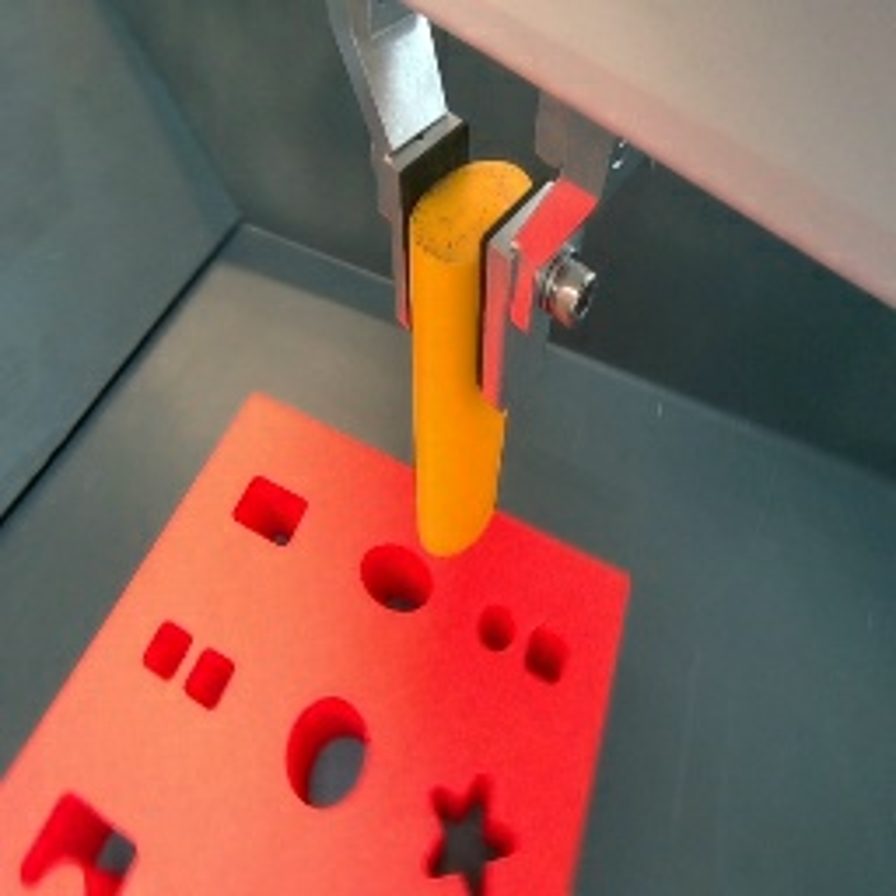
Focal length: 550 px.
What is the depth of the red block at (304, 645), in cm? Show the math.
Physical size ≈ 25.0 cm
Opposite edges: (92, 645), (617, 645)
Apparent size = 617 - 92 = 525 px
Distance from the camera = focal length * physical size / apparent size = 550 * 25.0 / 525 = 26.2 cm
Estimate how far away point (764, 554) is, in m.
0.34
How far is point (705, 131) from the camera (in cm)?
6.6
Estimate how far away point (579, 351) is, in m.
0.41
